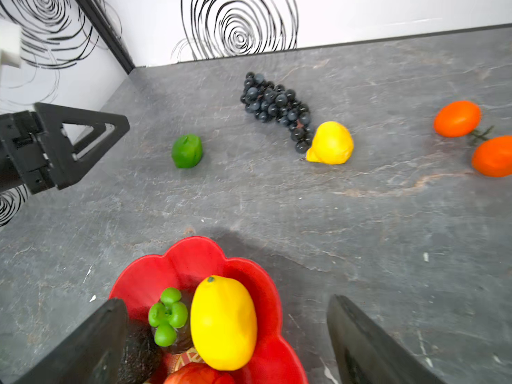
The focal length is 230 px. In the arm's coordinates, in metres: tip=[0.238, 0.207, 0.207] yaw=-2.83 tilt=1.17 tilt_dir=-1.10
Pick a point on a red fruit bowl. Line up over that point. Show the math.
Red fruit bowl: at (195, 259)
Going straight down, the gripper lands at: (282, 341)
Offset right in the picture ~ -0.099 m
Offset up in the picture ~ 0.085 m
Picture right, in the arm's axes = (cos(yaw), sin(yaw)) = (cos(-2.83), sin(-2.83)) = (-0.952, -0.307)
Picture up, in the arm's axes = (-sin(yaw), cos(yaw)) = (0.307, -0.952)
Move = offset right * picture right + offset up * picture up = -0.099 * (-0.952, -0.307) + 0.085 * (0.307, -0.952) = (0.120, -0.051) m
New position = tip + move = (0.238, 0.207) + (0.120, -0.051) = (0.358, 0.156) m
Length of the move = sqrt(0.120**2 + (-0.051)**2) = 0.130 m
Lined up before the move (within 0.02 m)? 0.130 >= 0.02, so no
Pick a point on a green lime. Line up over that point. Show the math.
Green lime: at (186, 150)
Going straight down, the gripper lands at: (282, 341)
Offset right in the picture ~ -0.128 m
Offset up in the picture ~ 0.266 m
Picture right, in the arm's axes = (cos(yaw), sin(yaw)) = (cos(-2.83), sin(-2.83)) = (-0.952, -0.307)
Picture up, in the arm's axes = (-sin(yaw), cos(yaw)) = (0.307, -0.952)
Move = offset right * picture right + offset up * picture up = -0.128 * (-0.952, -0.307) + 0.266 * (0.307, -0.952) = (0.204, -0.214) m
New position = tip + move = (0.238, 0.207) + (0.204, -0.214) = (0.442, -0.007) m
Length of the move = sqrt(0.204**2 + (-0.214)**2) = 0.296 m
Lined up before the move (within 0.02 m)? 0.296 >= 0.02, so no
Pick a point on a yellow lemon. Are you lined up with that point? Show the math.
Yellow lemon: at (331, 149)
Going straight down, the gripper lands at: (282, 341)
Offset right in the picture ~ 0.094 m
Offset up in the picture ~ 0.196 m
Picture right, in the arm's axes = (cos(yaw), sin(yaw)) = (cos(-2.83), sin(-2.83)) = (-0.952, -0.307)
Picture up, in the arm's axes = (-sin(yaw), cos(yaw)) = (0.307, -0.952)
Move = offset right * picture right + offset up * picture up = 0.094 * (-0.952, -0.307) + 0.196 * (0.307, -0.952) = (-0.029, -0.215) m
New position = tip + move = (0.238, 0.207) + (-0.029, -0.215) = (0.209, -0.008) m
Length of the move = sqrt((-0.029)**2 + (-0.215)**2) = 0.217 m
Lined up (within 0.02 m)? 0.217 >= 0.02, so no
